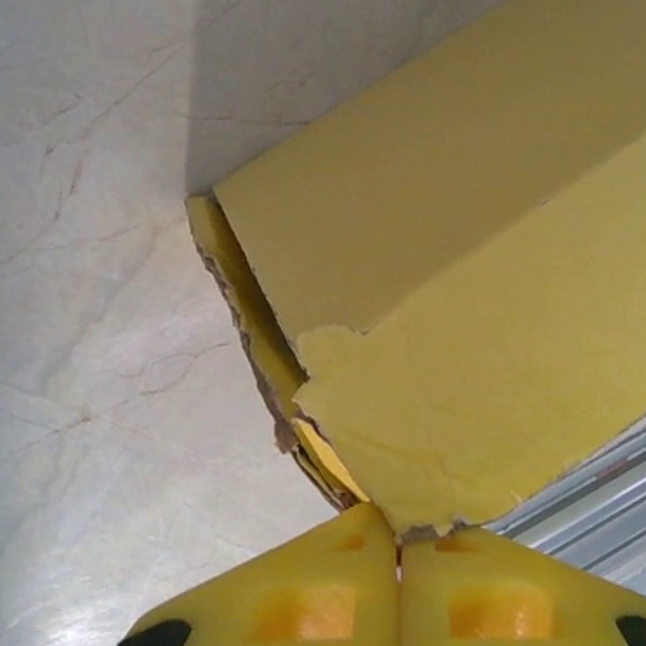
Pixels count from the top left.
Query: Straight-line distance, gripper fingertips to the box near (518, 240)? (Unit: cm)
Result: 4.7 cm
